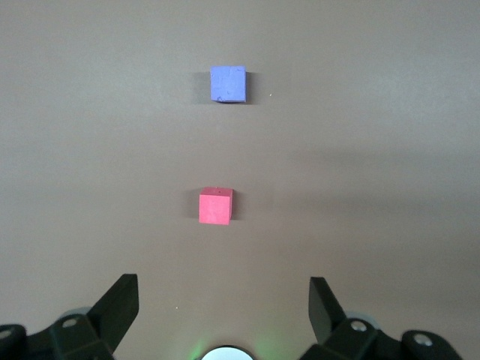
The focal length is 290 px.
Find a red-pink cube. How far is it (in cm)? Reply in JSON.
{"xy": [215, 206], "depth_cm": 57.1}
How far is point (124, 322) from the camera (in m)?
0.14
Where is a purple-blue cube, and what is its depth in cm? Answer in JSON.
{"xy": [228, 84], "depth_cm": 51.8}
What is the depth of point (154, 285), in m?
0.68
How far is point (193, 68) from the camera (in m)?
0.57
